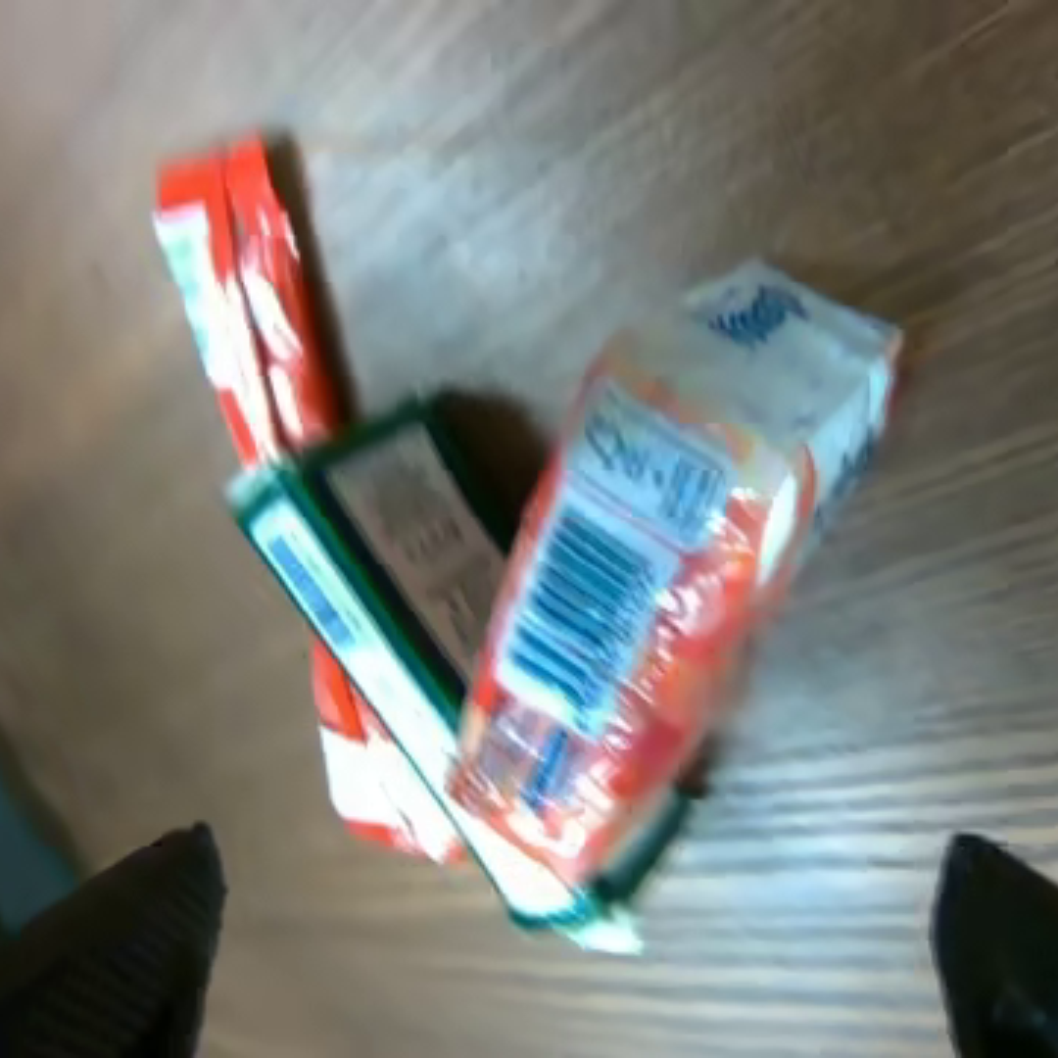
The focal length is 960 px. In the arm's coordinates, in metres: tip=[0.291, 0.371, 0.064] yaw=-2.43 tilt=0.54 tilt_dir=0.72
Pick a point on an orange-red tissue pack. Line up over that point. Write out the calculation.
Orange-red tissue pack: at (645, 574)
Going straight down, the gripper lands at: (691, 732)
Offset right in the picture ≈ -0.004 m
Offset up in the picture ≈ 0.022 m
Picture right, in the arm's axes = (cos(yaw), sin(yaw)) = (cos(-2.43), sin(-2.43)) = (-0.757, -0.653)
Picture up, in the arm's axes = (-sin(yaw), cos(yaw)) = (0.653, -0.757)
Move = offset right × picture right + offset up × picture up = -0.004 × (-0.757, -0.653) + 0.022 × (0.653, -0.757) = (0.017, -0.014) m
Target = tip + move = (0.291, 0.371) + (0.017, -0.014) = (0.308, 0.357) m
Distance to move = √(0.017² + (-0.014)²) = 0.022 m
Lined up before the move (within 0.02 m)? 0.022 ≥ 0.02, so no
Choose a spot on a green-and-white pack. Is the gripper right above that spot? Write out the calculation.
Green-and-white pack: at (380, 589)
Going straight down, the gripper lands at: (691, 732)
Offset right in the picture ≈ -0.061 m
Offset up in the picture ≈ -0.004 m
Picture right, in the arm's axes = (cos(yaw), sin(yaw)) = (cos(-2.43), sin(-2.43)) = (-0.757, -0.653)
Picture up, in the arm's axes = (-sin(yaw), cos(yaw)) = (0.653, -0.757)
Move = offset right × picture right + offset up × picture up = -0.061 × (-0.757, -0.653) + (-0.004) × (0.653, -0.757) = (0.044, 0.043) m
Target = tip + move = (0.291, 0.371) + (0.044, 0.043) = (0.335, 0.414) m
Distance to move = √(0.044² + 0.043²) = 0.062 m
Lined up (within 0.02 m)? 0.062 ≥ 0.02, so no
